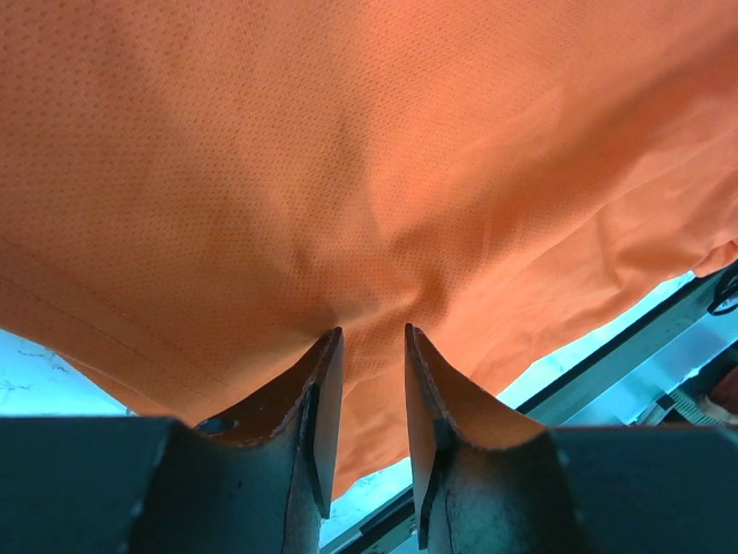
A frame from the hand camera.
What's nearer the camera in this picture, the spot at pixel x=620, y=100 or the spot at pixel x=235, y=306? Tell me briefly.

Closer: the spot at pixel x=235, y=306

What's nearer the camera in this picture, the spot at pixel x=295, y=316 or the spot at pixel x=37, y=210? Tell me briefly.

Closer: the spot at pixel x=37, y=210

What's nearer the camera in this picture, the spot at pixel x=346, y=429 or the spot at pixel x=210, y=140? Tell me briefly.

Closer: the spot at pixel x=210, y=140

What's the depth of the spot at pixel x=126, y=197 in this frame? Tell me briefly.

Roughly 0.094 m from the viewpoint.

